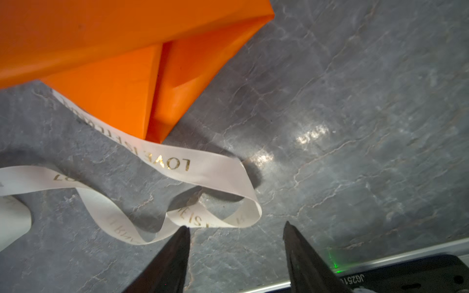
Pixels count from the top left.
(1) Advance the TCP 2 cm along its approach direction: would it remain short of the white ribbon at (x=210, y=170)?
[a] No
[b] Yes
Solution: [b]
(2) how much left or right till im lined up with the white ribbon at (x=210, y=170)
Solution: 0.019 m left.
